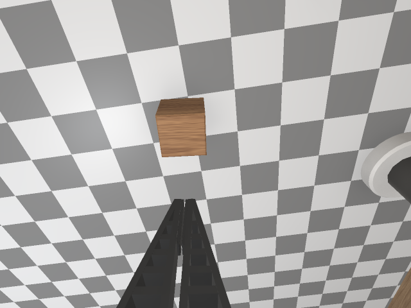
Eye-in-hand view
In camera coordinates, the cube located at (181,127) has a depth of 9 in.
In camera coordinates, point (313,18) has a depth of 8 in.
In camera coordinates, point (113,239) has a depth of 14 in.
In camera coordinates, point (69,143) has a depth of 11 in.
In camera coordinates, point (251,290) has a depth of 18 in.
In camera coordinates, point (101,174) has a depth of 12 in.
